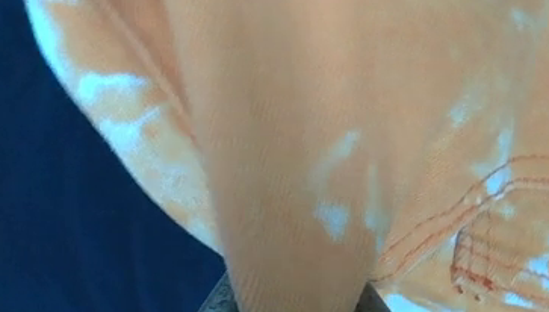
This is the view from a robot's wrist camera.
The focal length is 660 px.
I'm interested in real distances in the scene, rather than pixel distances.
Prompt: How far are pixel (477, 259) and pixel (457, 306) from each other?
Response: It comes to 14 millimeters.

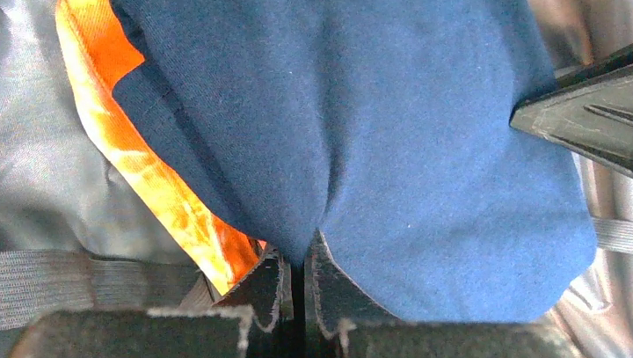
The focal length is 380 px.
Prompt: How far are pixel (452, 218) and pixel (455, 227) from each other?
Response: It comes to 5 millimeters.

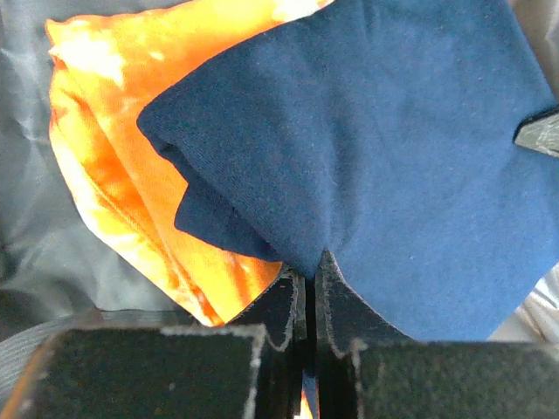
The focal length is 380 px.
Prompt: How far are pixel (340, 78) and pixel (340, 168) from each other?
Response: It comes to 43 millimeters.

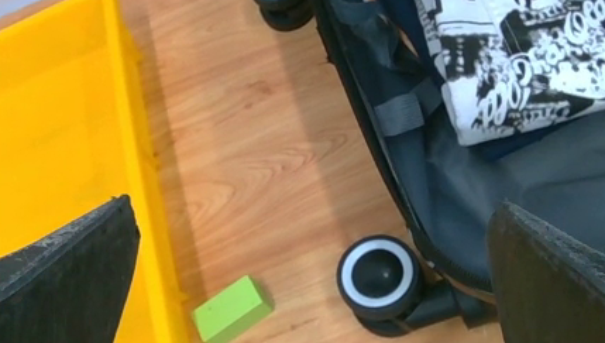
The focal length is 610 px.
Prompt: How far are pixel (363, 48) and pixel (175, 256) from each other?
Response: It comes to 219 millimeters.

